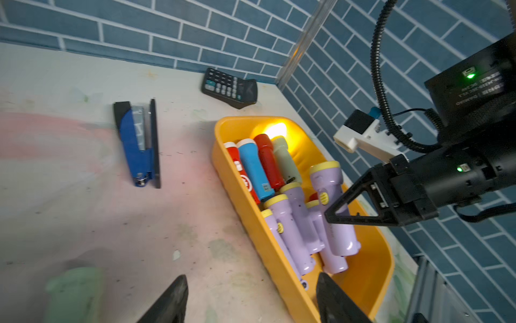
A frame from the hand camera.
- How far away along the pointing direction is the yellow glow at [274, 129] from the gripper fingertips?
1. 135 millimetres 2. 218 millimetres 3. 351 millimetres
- 3. 351 millimetres
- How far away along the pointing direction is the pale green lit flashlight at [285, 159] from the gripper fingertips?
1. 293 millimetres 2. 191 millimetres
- 1. 293 millimetres
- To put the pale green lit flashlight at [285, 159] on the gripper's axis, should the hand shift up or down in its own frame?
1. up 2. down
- 2. down
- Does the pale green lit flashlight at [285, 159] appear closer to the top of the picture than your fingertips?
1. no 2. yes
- 2. yes
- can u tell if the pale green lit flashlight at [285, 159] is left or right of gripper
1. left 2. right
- 2. right
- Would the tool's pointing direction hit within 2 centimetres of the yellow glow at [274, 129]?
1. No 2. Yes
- 1. No
